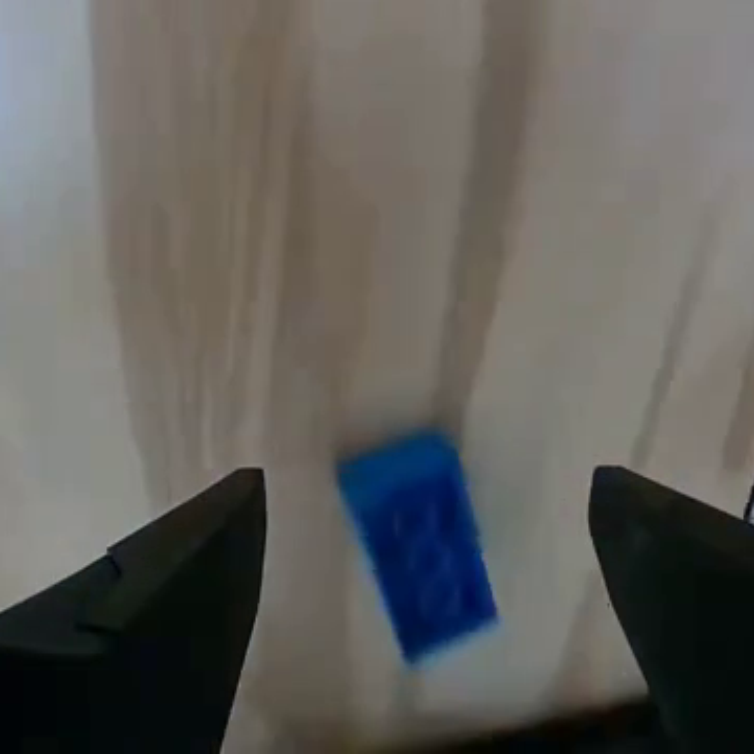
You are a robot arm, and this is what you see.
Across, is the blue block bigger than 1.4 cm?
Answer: yes
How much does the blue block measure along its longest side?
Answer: 6.8 cm
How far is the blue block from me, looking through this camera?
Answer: 20.1 cm
